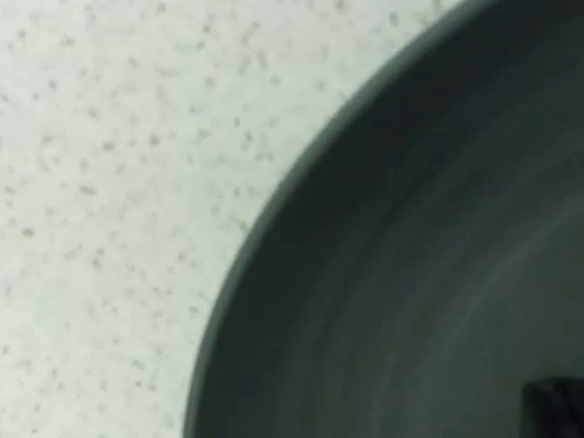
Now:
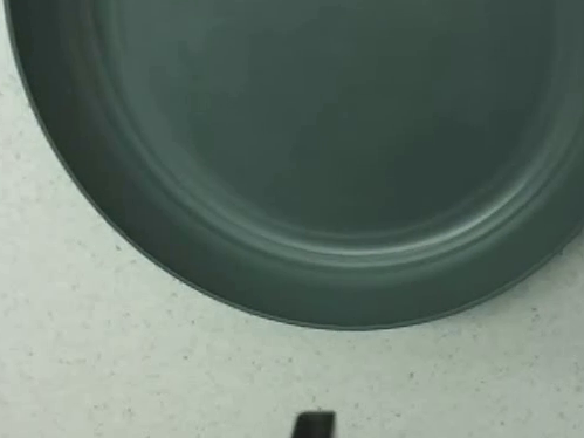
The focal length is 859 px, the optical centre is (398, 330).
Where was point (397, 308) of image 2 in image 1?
out of view
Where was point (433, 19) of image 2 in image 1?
out of view
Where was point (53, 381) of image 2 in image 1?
out of view
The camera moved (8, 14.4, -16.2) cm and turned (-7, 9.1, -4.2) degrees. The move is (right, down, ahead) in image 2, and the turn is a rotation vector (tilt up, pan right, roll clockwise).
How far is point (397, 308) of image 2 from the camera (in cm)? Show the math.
In image 1: out of view, so can't triangulate
Depth ~ 39.8 cm
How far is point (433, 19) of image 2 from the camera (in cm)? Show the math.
In image 1: out of view, so can't triangulate
Depth ~ 35.1 cm
